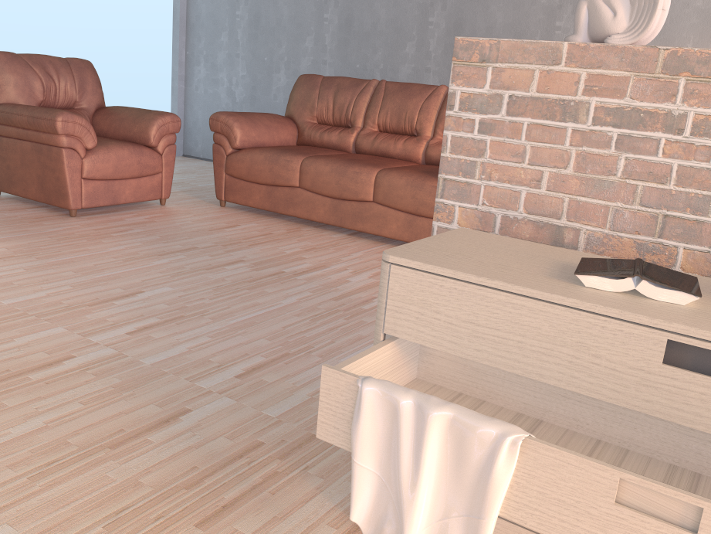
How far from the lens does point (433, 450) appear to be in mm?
1082

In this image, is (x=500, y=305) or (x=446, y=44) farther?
(x=446, y=44)

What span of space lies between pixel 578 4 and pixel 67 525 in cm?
158

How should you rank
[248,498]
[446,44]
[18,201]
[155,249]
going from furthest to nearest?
[446,44]
[18,201]
[155,249]
[248,498]

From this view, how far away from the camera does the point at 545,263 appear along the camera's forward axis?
4.51 feet

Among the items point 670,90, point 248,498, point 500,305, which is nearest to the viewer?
point 500,305

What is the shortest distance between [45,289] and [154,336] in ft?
2.27

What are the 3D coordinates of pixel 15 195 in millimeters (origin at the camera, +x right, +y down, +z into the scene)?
(-2266, -473, 4554)

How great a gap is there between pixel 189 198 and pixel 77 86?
1052mm

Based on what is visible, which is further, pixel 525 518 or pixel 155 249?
pixel 155 249

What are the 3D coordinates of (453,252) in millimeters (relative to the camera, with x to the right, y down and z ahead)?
(200, -30, 1398)

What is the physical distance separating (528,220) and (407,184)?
92.2 inches

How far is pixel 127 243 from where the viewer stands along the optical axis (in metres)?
3.64

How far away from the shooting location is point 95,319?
2.53 m

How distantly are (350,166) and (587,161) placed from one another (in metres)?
2.72

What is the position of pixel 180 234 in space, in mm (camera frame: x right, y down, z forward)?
(-1005, -186, 3924)

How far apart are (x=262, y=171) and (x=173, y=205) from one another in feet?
2.36

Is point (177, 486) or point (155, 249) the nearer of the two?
point (177, 486)

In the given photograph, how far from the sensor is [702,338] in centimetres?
105

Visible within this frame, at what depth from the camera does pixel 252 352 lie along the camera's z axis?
2368mm

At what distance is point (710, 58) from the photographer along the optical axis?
4.50 ft

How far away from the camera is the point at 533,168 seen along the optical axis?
1606mm

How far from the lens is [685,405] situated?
3.53ft
